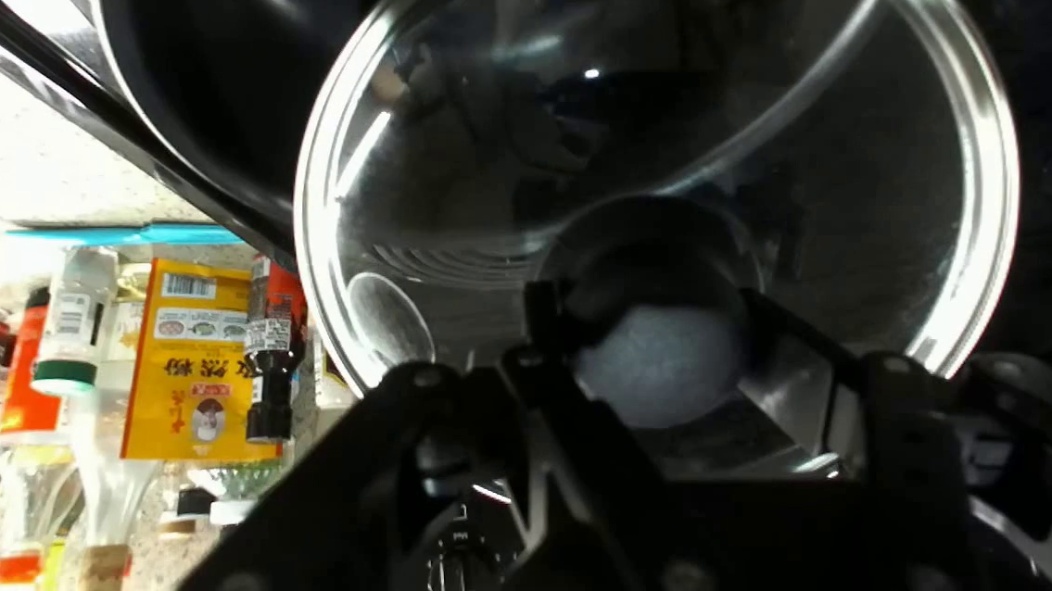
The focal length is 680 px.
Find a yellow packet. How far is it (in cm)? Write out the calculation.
Location: (192, 376)
Endpoints: (200, 459), (205, 265)
Apparent size = sqrt((205 - 200)**2 + (459 - 265)**2) = 194 px
True size ~ 16.6 cm
Depth = focal length * true size / apparent size = 680 * 16.6 / 194 = 58.2 cm
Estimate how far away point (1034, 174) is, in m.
0.455
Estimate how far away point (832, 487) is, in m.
0.094
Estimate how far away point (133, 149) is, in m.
0.344
